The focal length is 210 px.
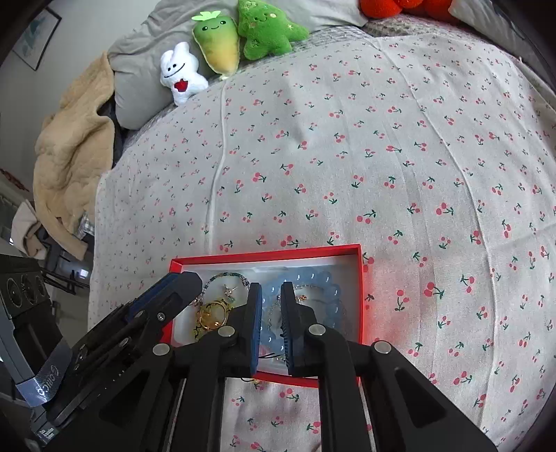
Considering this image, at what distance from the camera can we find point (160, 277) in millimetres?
270

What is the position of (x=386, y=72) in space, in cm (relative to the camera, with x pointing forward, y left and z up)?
(21.1, -16.8, 24.0)

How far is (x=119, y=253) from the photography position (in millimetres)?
373

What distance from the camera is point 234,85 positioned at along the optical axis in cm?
32.3

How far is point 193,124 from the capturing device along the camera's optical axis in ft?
1.152

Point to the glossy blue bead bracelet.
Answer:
(313, 278)

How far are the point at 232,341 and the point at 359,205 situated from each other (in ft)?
0.556

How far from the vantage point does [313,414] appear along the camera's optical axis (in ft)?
0.446

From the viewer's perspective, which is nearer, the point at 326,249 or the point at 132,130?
the point at 326,249

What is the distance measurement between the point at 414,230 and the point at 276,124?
0.224m

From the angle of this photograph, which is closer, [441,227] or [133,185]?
[441,227]

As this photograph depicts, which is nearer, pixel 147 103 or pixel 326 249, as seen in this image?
pixel 326 249

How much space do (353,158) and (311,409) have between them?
0.818ft

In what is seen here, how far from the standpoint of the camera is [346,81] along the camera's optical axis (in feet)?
0.774

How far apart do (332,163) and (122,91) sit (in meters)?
0.811

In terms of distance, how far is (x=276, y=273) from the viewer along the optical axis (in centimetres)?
16.4

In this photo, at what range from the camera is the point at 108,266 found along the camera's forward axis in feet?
1.264

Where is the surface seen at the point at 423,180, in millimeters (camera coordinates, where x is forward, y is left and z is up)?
(164, -147, 52)
